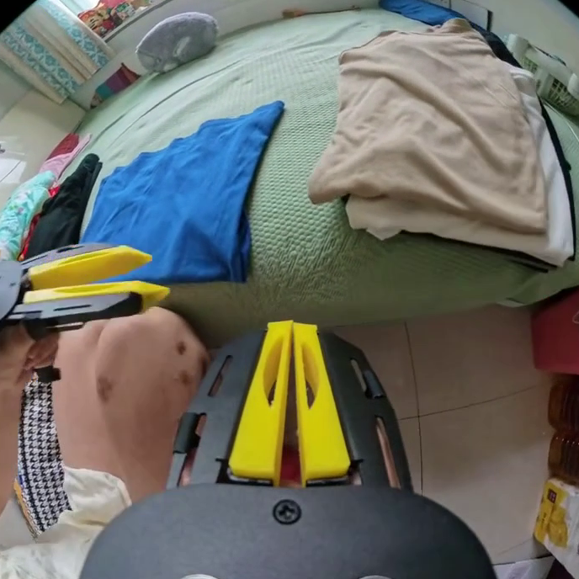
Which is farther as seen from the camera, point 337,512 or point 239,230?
point 239,230

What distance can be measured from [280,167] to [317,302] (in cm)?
18.2

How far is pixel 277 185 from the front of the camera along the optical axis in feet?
0.921

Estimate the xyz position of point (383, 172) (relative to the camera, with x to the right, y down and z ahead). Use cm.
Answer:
(7.5, -9.9, 17.6)

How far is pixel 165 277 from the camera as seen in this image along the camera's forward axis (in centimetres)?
29.1

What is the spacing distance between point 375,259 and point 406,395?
0.512m

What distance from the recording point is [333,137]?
224mm

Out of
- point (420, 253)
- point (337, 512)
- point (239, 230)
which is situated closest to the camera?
point (337, 512)

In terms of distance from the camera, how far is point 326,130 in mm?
295

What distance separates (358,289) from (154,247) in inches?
11.37

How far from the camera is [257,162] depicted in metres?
0.306

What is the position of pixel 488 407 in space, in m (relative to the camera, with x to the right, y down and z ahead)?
(0.597, 0.319, 0.481)

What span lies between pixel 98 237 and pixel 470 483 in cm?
115.6

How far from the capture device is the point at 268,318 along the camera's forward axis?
30.4cm

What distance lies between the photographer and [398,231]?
215 mm

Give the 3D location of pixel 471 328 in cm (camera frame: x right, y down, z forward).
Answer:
(54.7, 9.4, 57.2)

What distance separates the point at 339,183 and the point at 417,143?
3.11 inches

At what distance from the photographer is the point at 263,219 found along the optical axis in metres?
0.272

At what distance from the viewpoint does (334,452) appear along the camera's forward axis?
56 millimetres

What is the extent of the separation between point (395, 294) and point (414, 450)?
0.558m

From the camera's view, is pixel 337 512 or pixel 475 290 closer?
pixel 337 512

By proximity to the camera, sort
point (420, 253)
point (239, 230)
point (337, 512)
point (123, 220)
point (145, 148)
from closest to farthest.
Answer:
point (337, 512) → point (420, 253) → point (239, 230) → point (123, 220) → point (145, 148)
